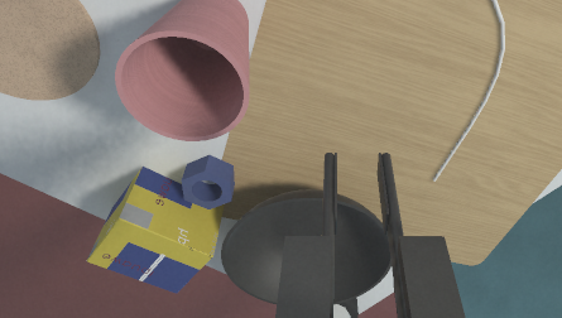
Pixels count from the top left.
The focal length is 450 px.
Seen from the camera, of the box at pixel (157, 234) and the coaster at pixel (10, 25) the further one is the box.
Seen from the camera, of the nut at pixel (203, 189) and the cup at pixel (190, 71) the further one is the nut.
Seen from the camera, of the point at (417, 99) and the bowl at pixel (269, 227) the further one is the bowl at pixel (269, 227).
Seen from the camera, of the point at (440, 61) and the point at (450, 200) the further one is the point at (450, 200).
